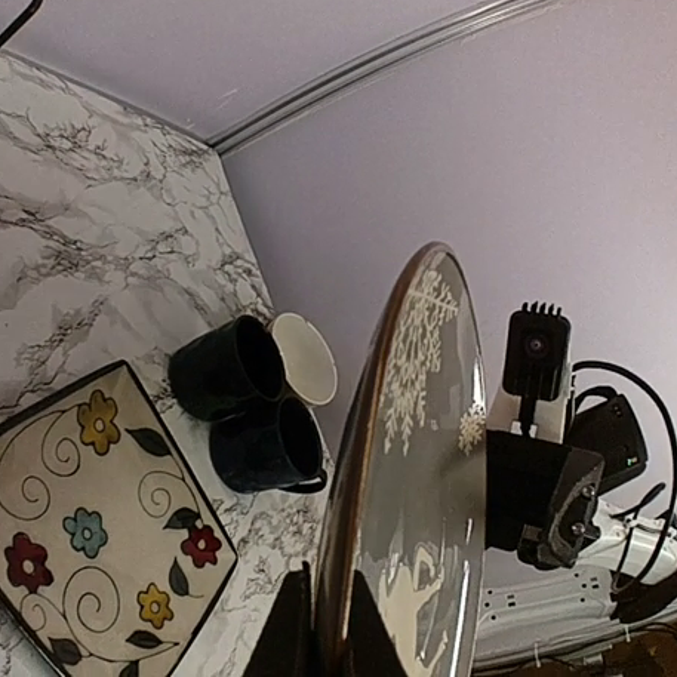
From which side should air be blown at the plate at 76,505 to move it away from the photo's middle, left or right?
right
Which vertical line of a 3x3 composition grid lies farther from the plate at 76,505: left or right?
right
